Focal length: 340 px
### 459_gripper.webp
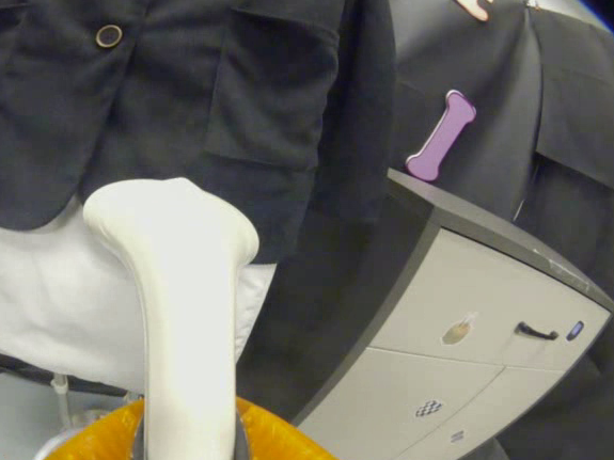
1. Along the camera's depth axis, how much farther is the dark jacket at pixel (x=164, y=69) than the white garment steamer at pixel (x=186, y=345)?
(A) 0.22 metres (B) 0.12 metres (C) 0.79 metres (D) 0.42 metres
(B)
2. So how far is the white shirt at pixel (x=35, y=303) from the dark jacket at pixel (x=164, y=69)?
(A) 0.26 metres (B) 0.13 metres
(A)
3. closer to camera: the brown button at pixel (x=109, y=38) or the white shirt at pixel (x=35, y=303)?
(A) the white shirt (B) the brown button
(B)
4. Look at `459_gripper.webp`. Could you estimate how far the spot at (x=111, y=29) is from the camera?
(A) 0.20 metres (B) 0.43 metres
(A)
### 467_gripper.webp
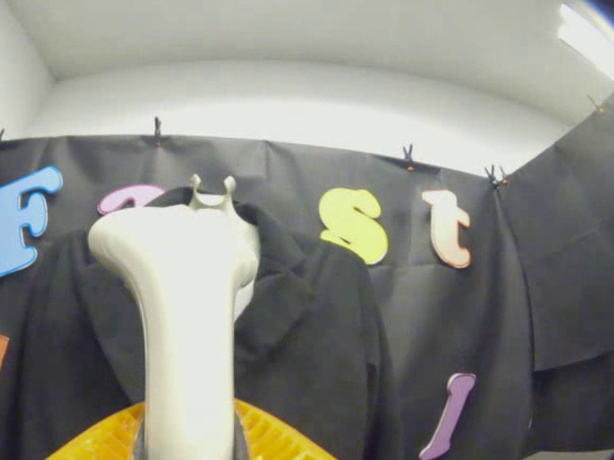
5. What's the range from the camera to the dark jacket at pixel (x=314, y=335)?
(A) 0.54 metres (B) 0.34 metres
(B)
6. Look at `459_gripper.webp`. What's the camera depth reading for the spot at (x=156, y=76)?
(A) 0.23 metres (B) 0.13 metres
(A)
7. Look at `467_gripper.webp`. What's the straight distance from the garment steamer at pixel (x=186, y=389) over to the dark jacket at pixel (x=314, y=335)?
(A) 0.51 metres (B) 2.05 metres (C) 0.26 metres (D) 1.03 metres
(C)
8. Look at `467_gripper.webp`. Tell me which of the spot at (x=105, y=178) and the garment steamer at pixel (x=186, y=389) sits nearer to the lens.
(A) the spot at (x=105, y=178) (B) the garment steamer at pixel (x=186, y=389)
(B)
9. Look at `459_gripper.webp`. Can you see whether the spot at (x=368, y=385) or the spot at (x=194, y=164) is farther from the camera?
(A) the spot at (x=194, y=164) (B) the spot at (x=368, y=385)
(B)
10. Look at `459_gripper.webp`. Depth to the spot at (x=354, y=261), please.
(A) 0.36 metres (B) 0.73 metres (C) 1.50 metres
(A)
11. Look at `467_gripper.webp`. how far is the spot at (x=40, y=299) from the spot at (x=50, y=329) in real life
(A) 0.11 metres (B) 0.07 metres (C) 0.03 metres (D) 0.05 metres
(D)
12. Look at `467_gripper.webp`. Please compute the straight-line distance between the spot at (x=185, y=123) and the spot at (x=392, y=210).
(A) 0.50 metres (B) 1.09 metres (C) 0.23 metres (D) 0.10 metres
(B)
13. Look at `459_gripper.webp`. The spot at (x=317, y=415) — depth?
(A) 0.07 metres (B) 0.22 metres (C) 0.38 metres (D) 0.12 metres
(C)
